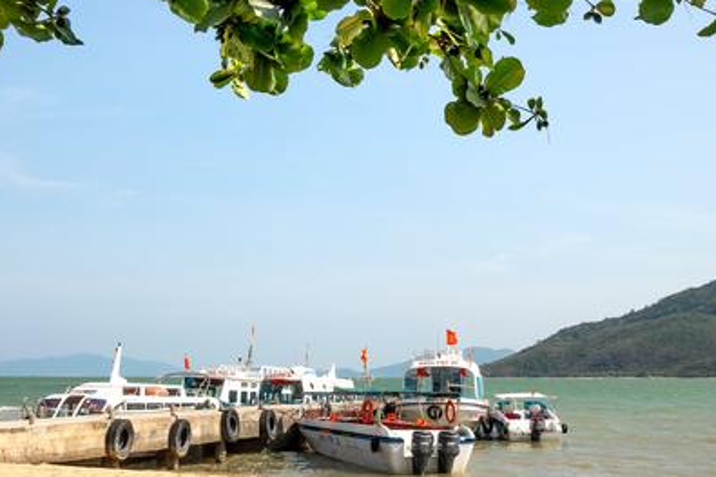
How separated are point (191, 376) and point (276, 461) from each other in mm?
11039

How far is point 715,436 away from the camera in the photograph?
41.0m

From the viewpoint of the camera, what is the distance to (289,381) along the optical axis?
40.8 meters

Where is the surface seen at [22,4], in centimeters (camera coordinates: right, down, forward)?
(-99, -68, 224)

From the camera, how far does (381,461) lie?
23947 mm

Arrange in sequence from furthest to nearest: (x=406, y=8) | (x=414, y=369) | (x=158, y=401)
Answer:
(x=414, y=369) > (x=158, y=401) > (x=406, y=8)

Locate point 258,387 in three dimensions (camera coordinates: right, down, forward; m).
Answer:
(-5.39, 8.00, 40.48)

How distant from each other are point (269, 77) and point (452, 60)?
2.17 feet

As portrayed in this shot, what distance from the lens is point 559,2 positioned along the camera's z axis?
252 cm

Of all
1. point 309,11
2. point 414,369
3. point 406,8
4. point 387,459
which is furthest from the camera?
point 414,369

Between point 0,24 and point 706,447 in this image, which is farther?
point 706,447

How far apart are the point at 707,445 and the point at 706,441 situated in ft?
6.27

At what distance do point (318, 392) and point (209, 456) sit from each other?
41.7ft

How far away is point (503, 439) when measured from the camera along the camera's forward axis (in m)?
35.1

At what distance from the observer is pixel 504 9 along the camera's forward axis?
231cm

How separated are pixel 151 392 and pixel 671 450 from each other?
22968 millimetres

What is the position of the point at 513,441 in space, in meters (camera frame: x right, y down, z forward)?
(7.17, 9.46, 35.63)

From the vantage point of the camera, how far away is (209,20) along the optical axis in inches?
97.8

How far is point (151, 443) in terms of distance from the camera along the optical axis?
25.7 meters

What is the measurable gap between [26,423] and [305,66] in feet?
74.2

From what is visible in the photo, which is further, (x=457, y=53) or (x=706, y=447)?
(x=706, y=447)

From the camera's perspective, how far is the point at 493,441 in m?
35.0

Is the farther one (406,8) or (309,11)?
(309,11)
